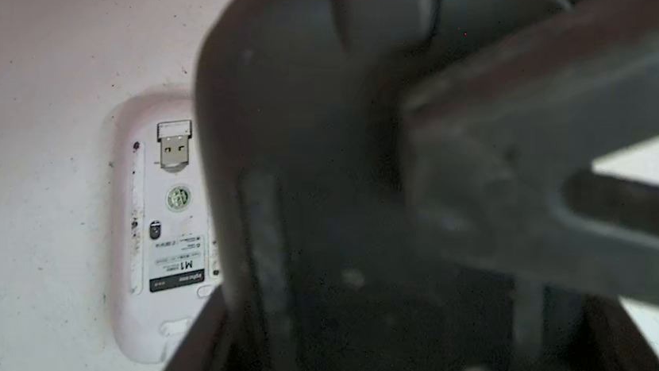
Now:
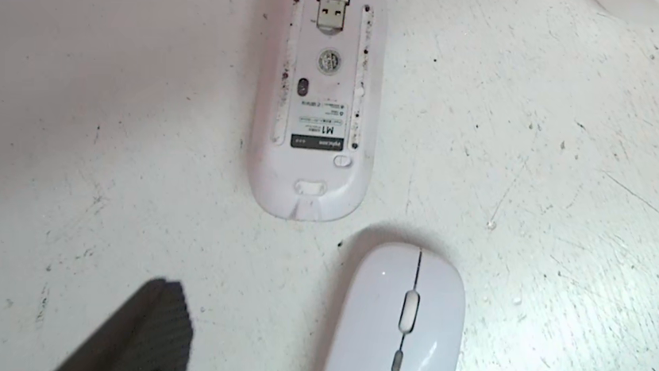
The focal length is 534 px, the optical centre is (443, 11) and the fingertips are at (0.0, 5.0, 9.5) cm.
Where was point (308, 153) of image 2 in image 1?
[169, 293]
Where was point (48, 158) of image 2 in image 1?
out of view
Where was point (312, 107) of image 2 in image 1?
[167, 247]
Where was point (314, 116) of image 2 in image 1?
[171, 255]
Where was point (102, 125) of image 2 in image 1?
out of view
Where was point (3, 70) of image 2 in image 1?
out of view
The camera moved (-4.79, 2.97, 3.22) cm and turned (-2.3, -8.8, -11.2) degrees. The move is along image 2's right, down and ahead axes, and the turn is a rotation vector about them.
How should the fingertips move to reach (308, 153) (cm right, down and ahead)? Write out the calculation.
Match in image 1: (169, 293)
Lens distortion: small
Without the rotation = (169, 293) rotated by (2.3, 8.8, 11.2) degrees = (227, 203)
Disparity in x = 227 - 308 = -81 px
Pixels from centre = 227 - 443 = -216 px
Depth = (focal length * move right - pixels from centre * move ahead) / disparity = (534 * (-4.79) - (-216) * 3.22) / (-81) = (-2557.86 - (-695.52)) / (-81) = -1862.34 / (-81) = 23.0 cm
Right of the camera ~ -5.8 cm
Down from the camera ~ 5.7 cm
Offset = (right, down, depth) - fingertips = (-5.8, 5.7, 23.0) - (0.0, 5.0, 9.5) = (-5.8, 0.7, 13.5) cm
Between the fingers? no
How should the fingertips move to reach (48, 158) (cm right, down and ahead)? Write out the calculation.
Match in image 1: out of view, so can't triangulate
Depth ~ 23.6 cm
Right of the camera ~ -17.5 cm
Down from the camera ~ 6.1 cm
Offset = (right, down, depth) - fingertips = (-17.5, 6.1, 23.6) - (0.0, 5.0, 9.5) = (-17.5, 1.1, 14.1) cm
Between the fingers? no
